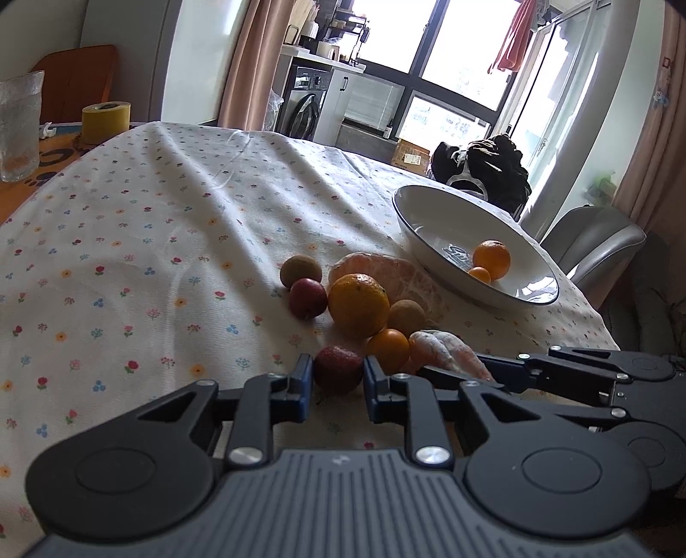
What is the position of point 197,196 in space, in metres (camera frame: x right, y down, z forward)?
(-0.128, -0.081, 0.260)

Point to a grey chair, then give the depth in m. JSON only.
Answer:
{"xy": [596, 241], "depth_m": 0.901}

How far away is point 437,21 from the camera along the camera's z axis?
1908 mm

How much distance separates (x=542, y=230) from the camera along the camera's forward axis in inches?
46.94

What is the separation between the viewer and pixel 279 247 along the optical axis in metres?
0.253

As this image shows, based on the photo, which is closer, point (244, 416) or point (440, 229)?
point (244, 416)

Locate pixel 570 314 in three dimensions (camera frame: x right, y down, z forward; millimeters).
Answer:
(296, 36, 330)

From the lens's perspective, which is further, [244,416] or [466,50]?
[466,50]

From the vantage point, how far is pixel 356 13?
6.703ft

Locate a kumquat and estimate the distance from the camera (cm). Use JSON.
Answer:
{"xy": [388, 349], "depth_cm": 17.7}

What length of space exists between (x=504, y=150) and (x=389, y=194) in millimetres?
1030

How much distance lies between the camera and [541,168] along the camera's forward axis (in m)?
1.276

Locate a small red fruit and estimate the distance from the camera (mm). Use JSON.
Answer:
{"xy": [307, 297], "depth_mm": 192}

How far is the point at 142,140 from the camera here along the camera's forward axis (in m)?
0.341

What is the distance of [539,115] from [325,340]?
2.164 meters

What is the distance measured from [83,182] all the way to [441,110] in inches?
113.41

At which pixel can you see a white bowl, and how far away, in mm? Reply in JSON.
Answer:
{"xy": [437, 223], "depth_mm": 368}

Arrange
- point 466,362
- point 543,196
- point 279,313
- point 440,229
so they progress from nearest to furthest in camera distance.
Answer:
point 466,362
point 279,313
point 440,229
point 543,196

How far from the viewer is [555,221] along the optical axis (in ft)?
3.815

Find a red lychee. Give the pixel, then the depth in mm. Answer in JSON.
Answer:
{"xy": [339, 369], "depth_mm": 137}

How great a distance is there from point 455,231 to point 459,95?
102.79 inches

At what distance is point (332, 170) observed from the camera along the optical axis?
429mm
